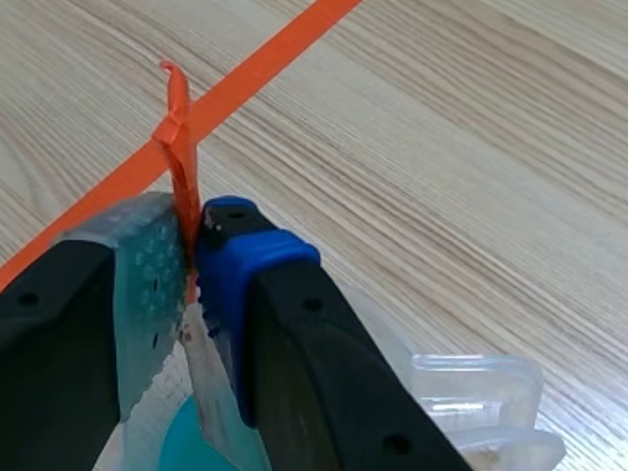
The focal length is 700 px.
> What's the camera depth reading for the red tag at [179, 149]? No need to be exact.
Roughly 117 millimetres from the viewpoint.
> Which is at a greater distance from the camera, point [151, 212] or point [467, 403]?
point [467, 403]
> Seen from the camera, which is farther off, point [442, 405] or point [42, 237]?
My answer is point [42, 237].
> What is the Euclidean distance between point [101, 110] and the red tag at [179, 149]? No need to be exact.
I get 266 millimetres.
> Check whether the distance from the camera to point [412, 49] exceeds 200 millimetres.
Yes.
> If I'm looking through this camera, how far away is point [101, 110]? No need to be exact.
It's 361 millimetres away.
